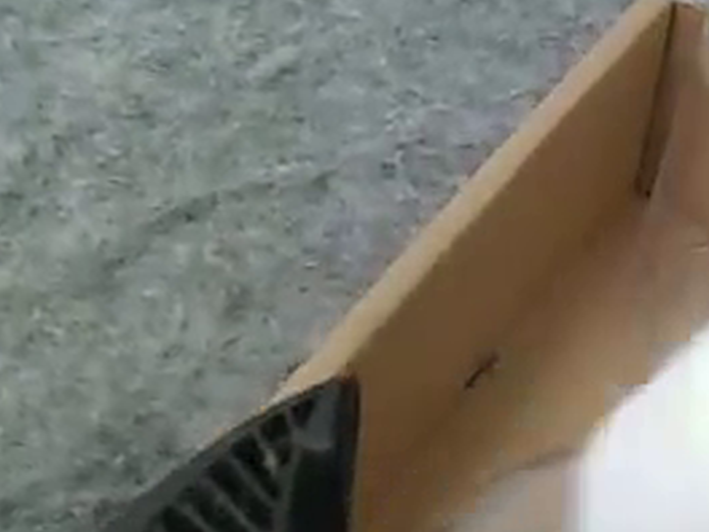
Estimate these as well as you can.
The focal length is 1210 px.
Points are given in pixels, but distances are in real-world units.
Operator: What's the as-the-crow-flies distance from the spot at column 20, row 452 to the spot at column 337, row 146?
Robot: Between the spot at column 20, row 452 and the spot at column 337, row 146, the distance is 8.7 centimetres.
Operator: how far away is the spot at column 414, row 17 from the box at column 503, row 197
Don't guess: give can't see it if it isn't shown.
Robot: The vector from the box at column 503, row 197 to the spot at column 414, row 17 has a length of 10.8 centimetres.
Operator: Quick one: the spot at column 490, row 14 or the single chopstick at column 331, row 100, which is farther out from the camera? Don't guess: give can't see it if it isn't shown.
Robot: can't see it
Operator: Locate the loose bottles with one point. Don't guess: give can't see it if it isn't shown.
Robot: can't see it
